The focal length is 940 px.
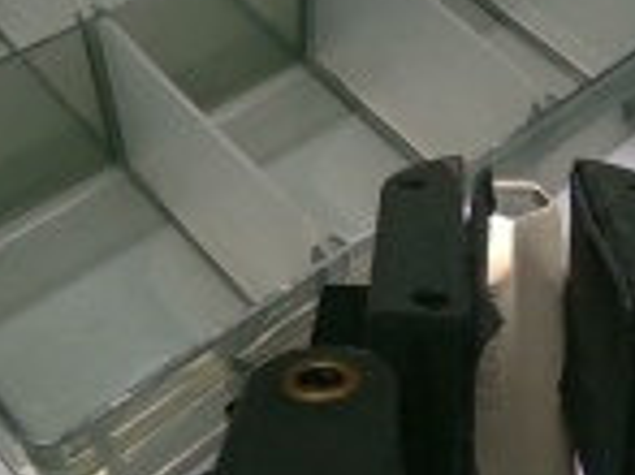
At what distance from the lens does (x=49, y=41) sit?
0.541 ft

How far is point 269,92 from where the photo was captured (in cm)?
21.3

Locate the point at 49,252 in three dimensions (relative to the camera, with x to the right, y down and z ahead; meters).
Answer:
(-0.050, 0.003, 0.189)

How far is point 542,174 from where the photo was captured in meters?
0.178

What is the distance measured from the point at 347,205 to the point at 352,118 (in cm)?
2.4

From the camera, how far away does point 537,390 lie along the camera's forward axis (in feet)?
0.278

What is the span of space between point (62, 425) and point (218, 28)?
0.265ft

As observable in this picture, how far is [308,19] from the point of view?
0.672 feet

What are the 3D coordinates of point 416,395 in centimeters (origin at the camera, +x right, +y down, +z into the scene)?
(0.7, 1.1, 6.7)

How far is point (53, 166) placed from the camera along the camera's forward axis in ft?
0.619

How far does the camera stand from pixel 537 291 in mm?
85

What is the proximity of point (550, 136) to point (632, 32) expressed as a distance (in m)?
0.051

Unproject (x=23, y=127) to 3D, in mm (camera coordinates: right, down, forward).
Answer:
(-51, -20, 176)

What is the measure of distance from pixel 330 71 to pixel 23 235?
0.237ft

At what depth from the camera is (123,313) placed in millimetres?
182

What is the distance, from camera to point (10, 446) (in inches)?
5.02
